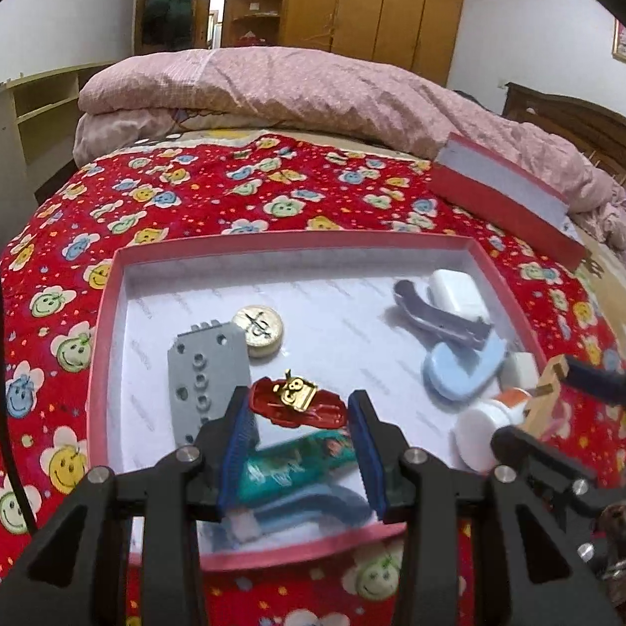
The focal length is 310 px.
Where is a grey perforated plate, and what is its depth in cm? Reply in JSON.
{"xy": [206, 377], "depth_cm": 13.6}
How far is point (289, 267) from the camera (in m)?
0.210
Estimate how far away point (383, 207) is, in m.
0.324
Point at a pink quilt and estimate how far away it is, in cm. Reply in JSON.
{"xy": [311, 98], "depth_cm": 52.1}
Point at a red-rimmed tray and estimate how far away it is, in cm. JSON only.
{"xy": [104, 337], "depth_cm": 13.8}
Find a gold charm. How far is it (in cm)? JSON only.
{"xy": [296, 402], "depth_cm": 10.9}
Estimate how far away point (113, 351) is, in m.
0.147
